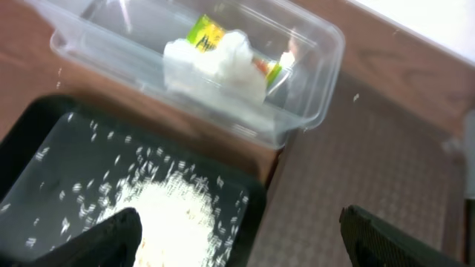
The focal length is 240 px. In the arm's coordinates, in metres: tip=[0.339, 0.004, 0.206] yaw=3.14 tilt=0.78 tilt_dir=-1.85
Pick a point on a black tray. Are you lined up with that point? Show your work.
Black tray: pixel (58, 123)
Spot straight below the gripper: (192, 210)
Error right in the image ≈ -0.162 m
Error up in the image ≈ 0.097 m
Image right, in the arm's axes = (cos(yaw), sin(yaw)) = (cos(3.14), sin(3.14)) = (-1.000, 0.002)
Image up, in the arm's axes = (-sin(yaw), cos(yaw)) = (-0.002, -1.000)
Move = error right · image right + error up · image up = -0.162 · (-1.000, 0.002) + 0.097 · (-0.002, -1.000) = (0.162, -0.097) m
Goal = tip + move = (0.339, 0.004) + (0.162, -0.097) = (0.501, -0.093) m
Distance to move = √(0.162² + (-0.097)²) = 0.189 m
Lined up (within 0.02 m)? 0.189 ≥ 0.02, so no
